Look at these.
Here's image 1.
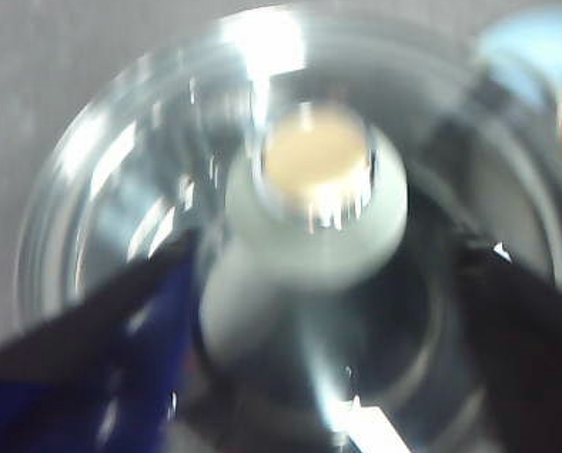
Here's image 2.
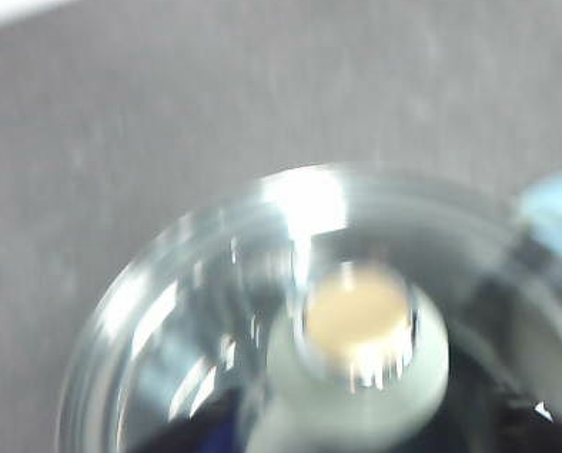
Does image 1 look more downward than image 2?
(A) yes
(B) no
A
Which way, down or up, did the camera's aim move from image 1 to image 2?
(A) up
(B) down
A
